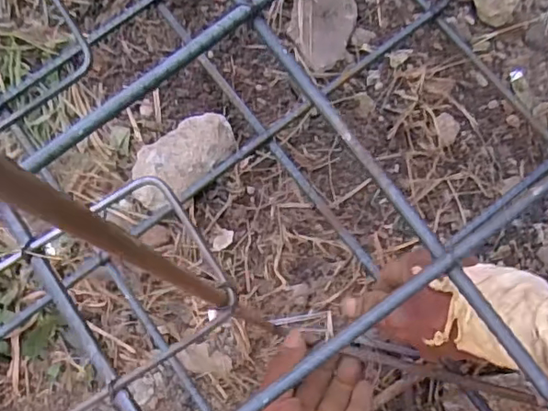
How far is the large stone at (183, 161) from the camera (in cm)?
52.7
